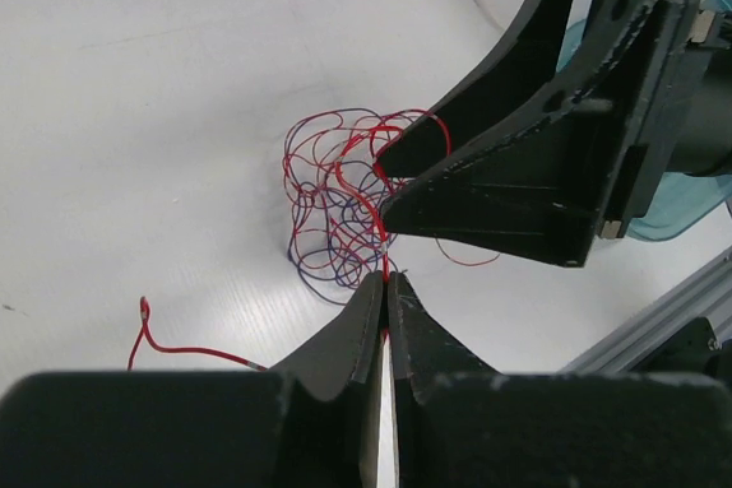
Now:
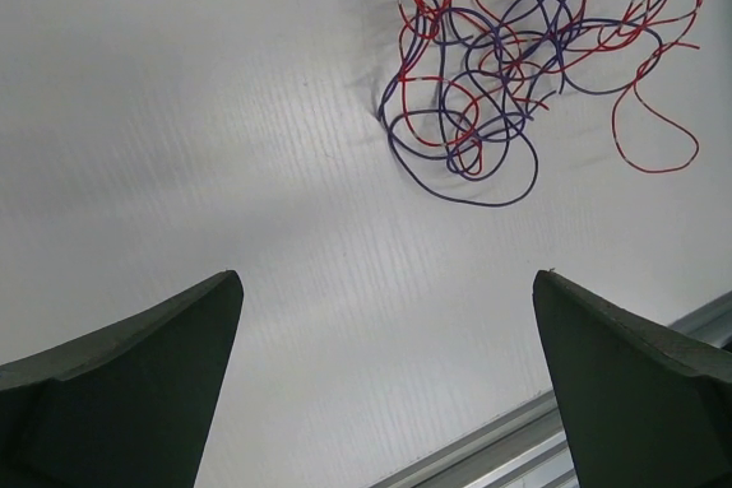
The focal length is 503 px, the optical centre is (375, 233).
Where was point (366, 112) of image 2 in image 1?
[281, 256]
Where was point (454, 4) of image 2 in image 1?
[328, 185]
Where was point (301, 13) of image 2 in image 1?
[232, 205]
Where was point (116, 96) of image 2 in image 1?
[123, 270]
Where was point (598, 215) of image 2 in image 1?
[459, 301]
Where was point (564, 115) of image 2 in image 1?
[416, 238]
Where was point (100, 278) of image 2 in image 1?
hidden
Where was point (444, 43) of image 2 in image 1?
[325, 208]
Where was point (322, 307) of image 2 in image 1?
hidden
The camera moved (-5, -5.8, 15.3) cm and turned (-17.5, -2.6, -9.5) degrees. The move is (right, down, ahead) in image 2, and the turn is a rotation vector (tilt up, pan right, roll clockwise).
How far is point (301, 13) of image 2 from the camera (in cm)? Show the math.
Same point in image 1: (232, 205)
Lens distortion: small
Corrected for the turn = (232, 205) rotated by (17.5, 2.6, 9.5) degrees = (267, 21)
Shift in x = 267 − 301 = -34 px
Pixels from centre = 267 − 375 = -108 px
Depth = (focal length × move right − pixels from centre × move ahead) ÷ shift = (503 × (-5) − (-108) × 15.3) ÷ (-34) = (-2515 − (-1652.4)) ÷ (-34) = -862.6 ÷ (-34) = 25.4 cm
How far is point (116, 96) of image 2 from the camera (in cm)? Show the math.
Same point in image 1: (123, 270)
Lens distortion: small
Corrected for the turn = (123, 270) rotated by (17.5, 2.6, 9.5) degrees = (153, 74)
Shift in x = 153 − 116 = 37 px
Pixels from centre = 153 − 375 = -222 px
Depth = (focal length × move right − pixels from centre × move ahead) ÷ shift = (503 × (-5) − (-222) × 15.3) ÷ 37 = (-2515 − (-3396.6)) ÷ 37 = 881.6 ÷ 37 = 23.8 cm
